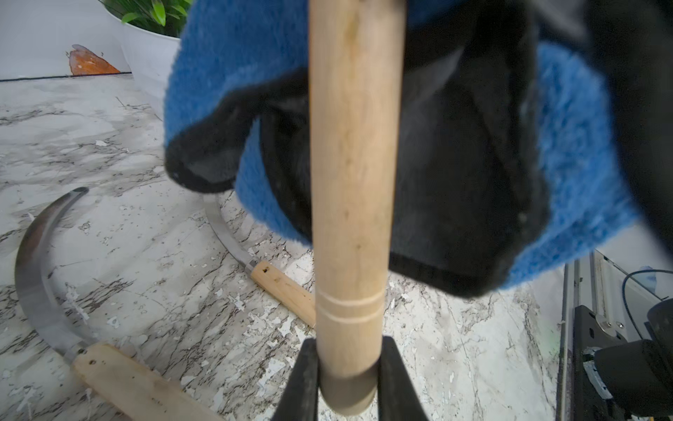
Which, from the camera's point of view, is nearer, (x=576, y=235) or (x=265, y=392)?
(x=576, y=235)

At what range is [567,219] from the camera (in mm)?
58

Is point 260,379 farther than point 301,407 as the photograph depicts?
Yes

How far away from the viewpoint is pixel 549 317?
0.333 m

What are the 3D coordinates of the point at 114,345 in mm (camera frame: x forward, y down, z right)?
(178, 92, -171)

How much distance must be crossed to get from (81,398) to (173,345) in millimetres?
53

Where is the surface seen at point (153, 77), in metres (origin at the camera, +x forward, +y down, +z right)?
(0.272, -0.148, -0.216)

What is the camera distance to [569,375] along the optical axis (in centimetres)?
28.2

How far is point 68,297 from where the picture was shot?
186 mm

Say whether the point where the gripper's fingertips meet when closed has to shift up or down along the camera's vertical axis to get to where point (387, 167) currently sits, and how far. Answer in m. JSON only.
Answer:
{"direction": "up", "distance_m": 0.061}

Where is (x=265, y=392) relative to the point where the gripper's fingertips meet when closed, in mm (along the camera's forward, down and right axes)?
(93, 83, -59)

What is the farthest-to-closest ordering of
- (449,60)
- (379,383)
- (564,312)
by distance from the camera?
(564,312) > (379,383) > (449,60)

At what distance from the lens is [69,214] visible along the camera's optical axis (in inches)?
8.77

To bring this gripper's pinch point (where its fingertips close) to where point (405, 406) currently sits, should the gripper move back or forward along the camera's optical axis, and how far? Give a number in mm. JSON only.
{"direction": "back", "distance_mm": 30}

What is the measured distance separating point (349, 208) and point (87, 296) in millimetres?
255

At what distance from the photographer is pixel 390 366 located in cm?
7.7

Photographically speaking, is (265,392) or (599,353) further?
(599,353)

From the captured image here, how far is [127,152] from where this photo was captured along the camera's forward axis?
28.4 cm

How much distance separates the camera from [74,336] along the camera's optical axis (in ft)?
0.570

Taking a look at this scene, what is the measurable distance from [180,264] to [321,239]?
0.739 feet

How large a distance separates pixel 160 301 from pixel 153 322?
1.6cm

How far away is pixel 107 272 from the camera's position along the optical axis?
20.4cm

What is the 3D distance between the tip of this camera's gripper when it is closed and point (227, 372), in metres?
0.146

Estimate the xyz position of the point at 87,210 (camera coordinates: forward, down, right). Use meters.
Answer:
(0.230, -0.004, -0.247)

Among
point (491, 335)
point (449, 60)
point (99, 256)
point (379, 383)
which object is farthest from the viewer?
point (491, 335)

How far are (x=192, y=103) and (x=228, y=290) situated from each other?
0.622 ft

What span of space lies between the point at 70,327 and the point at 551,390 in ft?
1.517
